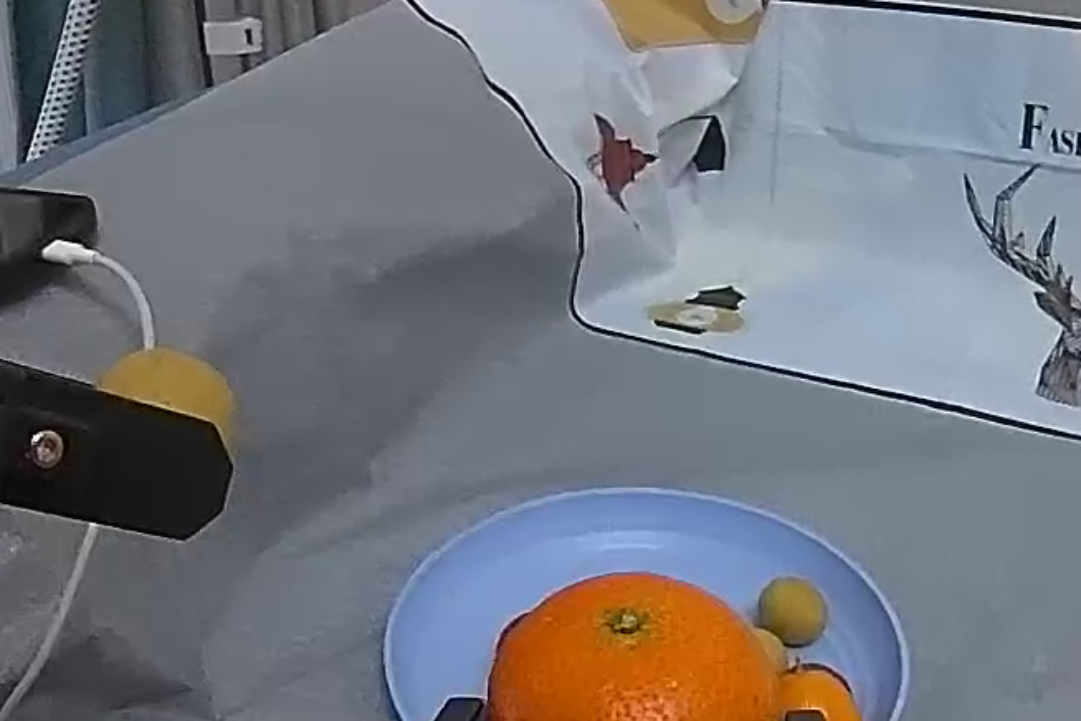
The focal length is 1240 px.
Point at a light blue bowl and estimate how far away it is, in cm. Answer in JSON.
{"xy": [443, 634], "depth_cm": 47.7}
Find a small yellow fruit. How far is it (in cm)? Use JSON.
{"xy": [792, 611], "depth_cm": 48.6}
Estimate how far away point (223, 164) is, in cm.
52.2
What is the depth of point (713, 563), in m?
0.521
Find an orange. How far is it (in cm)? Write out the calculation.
Location: (627, 700)
Edge pixels: (490, 717), (779, 717)
Size in the image = 779 − 490 = 289 px
Real size ≈ 3.1 cm
Distance from the camera = focal length × real size ÷ size in the image = 1240 × 3.1 ÷ 289 = 13.3 cm
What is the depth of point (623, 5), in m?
0.732
